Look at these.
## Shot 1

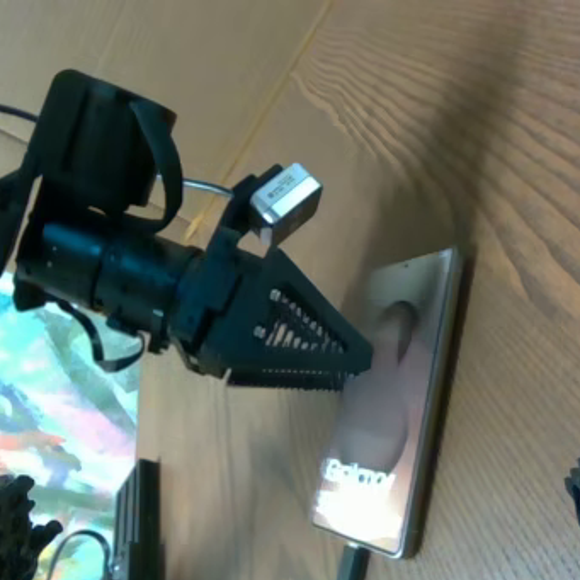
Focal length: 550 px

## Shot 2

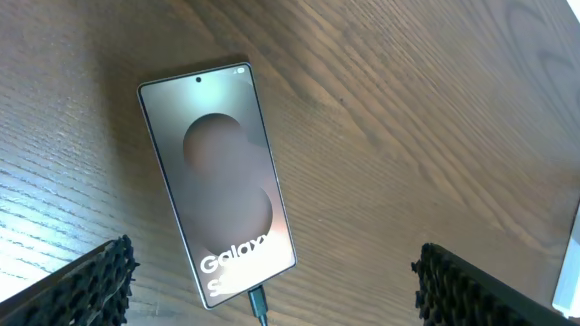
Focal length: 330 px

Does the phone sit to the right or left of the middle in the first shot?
right

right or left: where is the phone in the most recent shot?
left

